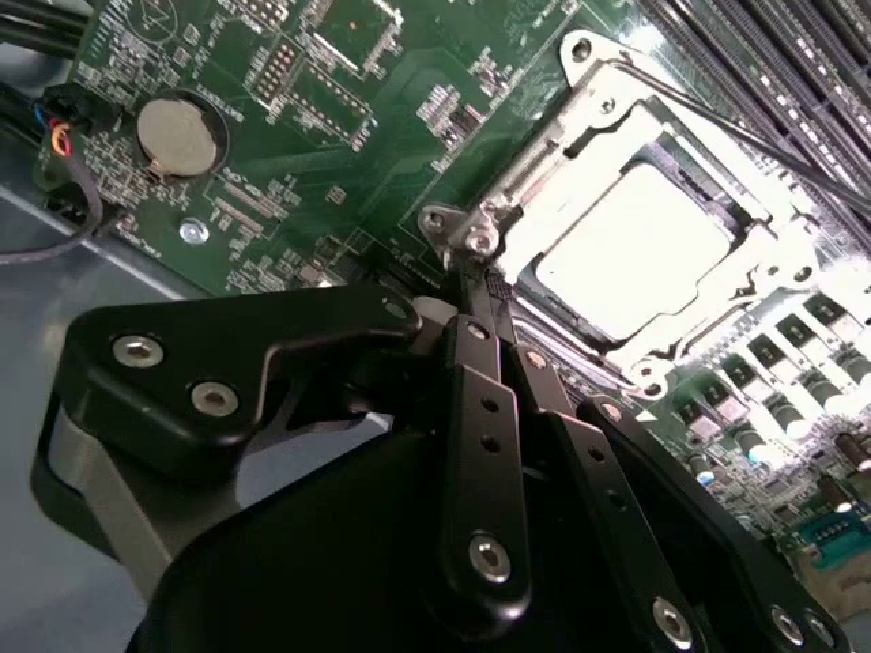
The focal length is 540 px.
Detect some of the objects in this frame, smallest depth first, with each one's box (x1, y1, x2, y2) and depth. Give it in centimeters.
- black memory slot: [780, 0, 871, 106]; 12.4 cm
- black memory slot: [638, 0, 871, 252]; 12.5 cm
- black memory slot: [744, 0, 871, 156]; 12.8 cm
- thin grey cable: [0, 154, 103, 265]; 13.1 cm
- black memory slot: [706, 0, 871, 188]; 13.1 cm
- green motherboard: [71, 0, 640, 294]; 13.8 cm

